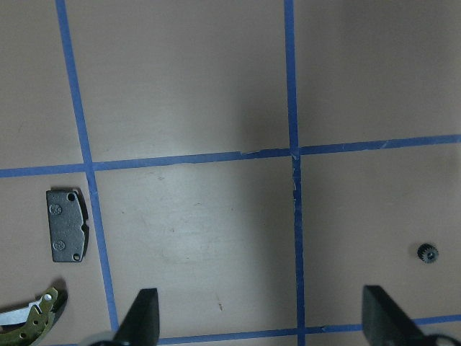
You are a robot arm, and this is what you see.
**Question:** Looking at the photo, should the gripper move up or down to increase its distance from the blue tape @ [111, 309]?
[A] down
[B] up
**Answer:** B

**Question:** Name the horizontal side of the gripper, as seen in the picture, where the blue tape is.
[A] right
[B] left
**Answer:** B

**Question:** On the image's horizontal axis, does the small toothed gear fall left or right of the blue tape?
[A] left
[B] right
**Answer:** B

**Question:** If the blue tape were slid to the small toothed gear, which way would it move in the image, down or up?
[A] up
[B] down
**Answer:** A

